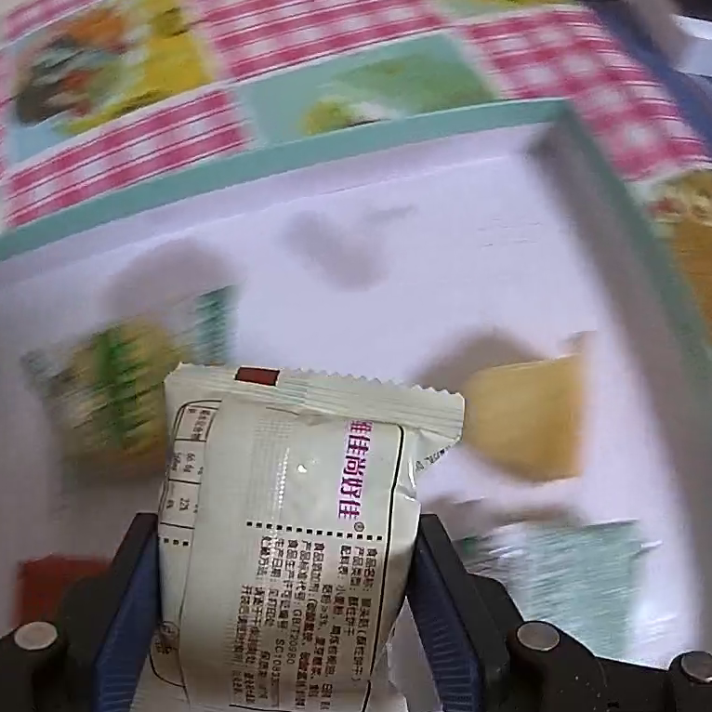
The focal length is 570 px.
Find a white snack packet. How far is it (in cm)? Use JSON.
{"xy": [289, 540], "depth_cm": 10.6}
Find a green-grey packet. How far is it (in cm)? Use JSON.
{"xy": [559, 559], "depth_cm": 13.9}
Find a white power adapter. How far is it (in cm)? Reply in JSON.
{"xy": [698, 38], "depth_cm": 20.3}
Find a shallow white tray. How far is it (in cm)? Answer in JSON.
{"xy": [122, 215], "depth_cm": 21.4}
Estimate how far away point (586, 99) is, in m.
0.222
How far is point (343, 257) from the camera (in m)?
0.211
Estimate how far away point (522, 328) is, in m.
0.191
